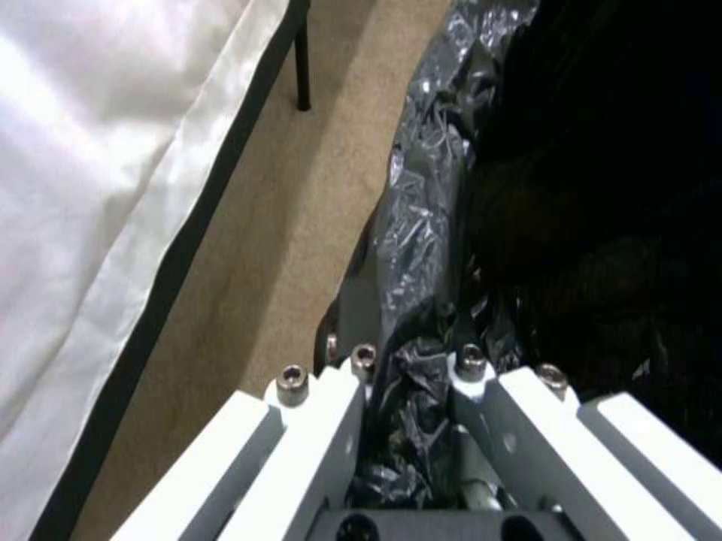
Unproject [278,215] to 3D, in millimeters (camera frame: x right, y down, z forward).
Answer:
(-137, -67, 619)

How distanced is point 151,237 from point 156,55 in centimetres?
7.1

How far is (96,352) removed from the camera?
0.562ft

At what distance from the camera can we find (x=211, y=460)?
0.228 feet

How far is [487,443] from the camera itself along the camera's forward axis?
0.302 ft

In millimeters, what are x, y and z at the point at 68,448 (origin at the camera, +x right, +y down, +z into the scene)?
(-132, 61, 165)

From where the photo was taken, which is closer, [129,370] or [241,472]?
[241,472]

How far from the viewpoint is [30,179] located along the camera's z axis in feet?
0.397

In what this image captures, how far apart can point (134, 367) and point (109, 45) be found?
0.212 meters

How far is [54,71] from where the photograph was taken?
4.77 inches

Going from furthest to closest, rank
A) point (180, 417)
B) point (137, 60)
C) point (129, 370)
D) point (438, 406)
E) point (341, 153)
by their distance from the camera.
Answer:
point (341, 153)
point (180, 417)
point (129, 370)
point (137, 60)
point (438, 406)

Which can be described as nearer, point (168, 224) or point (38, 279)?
point (38, 279)

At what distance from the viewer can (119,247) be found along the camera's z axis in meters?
0.173

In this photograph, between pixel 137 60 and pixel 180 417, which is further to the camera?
pixel 180 417

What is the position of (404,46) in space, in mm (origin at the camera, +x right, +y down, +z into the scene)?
(102, -379, 838)

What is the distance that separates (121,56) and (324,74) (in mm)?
669

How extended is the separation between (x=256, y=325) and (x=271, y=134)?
29.0 centimetres

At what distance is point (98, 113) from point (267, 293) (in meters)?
0.428

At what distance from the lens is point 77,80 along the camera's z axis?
13.0 cm

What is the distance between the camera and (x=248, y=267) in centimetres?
57.6

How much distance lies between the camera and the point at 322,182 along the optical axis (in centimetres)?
65.7

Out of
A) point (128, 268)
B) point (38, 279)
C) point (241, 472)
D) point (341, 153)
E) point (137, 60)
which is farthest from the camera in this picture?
point (341, 153)

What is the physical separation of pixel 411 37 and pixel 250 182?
479 millimetres
